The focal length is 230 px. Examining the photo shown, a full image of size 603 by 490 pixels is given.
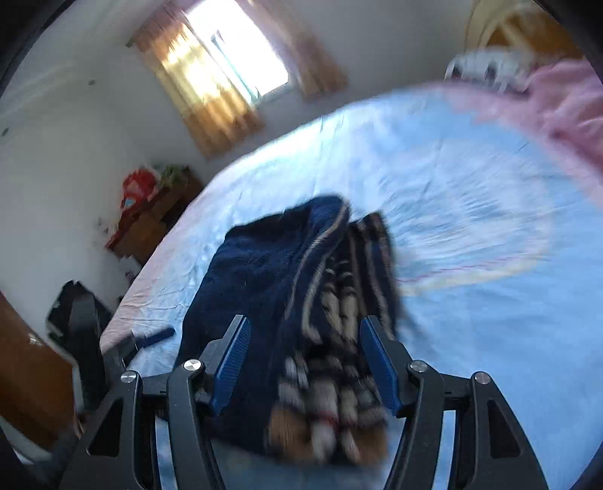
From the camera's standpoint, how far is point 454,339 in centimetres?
13.6

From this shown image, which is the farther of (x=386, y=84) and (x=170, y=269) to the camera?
(x=386, y=84)

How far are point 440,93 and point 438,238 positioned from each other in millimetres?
730

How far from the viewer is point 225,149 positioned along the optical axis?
6.383 feet

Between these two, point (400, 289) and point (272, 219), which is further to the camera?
point (272, 219)

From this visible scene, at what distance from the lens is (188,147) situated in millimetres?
1997

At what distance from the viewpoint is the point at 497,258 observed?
154 millimetres

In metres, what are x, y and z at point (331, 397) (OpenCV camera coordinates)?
(0.017, 0.087, 0.125)

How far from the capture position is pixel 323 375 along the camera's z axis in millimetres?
137

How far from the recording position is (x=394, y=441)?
0.107 metres

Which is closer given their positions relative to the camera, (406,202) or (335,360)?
(335,360)

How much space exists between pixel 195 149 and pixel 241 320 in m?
2.487

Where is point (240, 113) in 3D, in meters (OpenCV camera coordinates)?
(-0.558, -1.279, 1.690)

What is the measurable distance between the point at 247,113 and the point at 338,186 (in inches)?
71.53

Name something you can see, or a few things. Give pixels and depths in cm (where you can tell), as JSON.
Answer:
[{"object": "wooden cabinet", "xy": [154, 222], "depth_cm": 170.7}, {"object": "sweater", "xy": [271, 287], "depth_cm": 22.0}, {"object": "curtained window", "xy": [234, 56]}]

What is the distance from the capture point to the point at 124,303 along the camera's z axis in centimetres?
60.8

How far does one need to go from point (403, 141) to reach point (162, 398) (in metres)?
0.507

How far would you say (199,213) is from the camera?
0.816 meters
